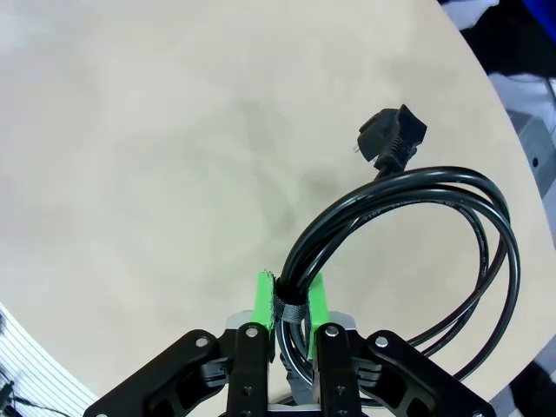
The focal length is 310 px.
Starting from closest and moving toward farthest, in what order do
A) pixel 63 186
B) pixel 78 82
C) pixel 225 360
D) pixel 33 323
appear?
1. pixel 225 360
2. pixel 78 82
3. pixel 63 186
4. pixel 33 323

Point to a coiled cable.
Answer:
(434, 225)

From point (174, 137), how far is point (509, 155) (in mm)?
339

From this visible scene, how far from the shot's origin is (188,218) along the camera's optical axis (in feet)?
0.869

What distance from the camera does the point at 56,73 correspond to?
0.219 meters

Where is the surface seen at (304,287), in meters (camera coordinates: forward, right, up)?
(0.132, 0.011, -0.031)

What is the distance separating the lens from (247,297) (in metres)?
0.289

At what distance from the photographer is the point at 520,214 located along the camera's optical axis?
0.291m

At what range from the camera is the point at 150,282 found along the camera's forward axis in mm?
278

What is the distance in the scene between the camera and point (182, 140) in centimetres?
24.8

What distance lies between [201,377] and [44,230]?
0.272m

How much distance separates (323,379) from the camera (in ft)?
0.265

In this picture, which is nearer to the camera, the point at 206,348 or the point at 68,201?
the point at 206,348

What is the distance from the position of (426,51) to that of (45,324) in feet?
1.648

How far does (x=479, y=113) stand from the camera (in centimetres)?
25.8

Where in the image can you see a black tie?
[292,314]

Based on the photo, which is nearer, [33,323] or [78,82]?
[78,82]

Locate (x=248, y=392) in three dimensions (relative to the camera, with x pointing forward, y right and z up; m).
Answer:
(0.077, -0.008, -0.049)

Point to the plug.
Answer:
(392, 143)

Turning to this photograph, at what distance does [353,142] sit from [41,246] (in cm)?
32.5
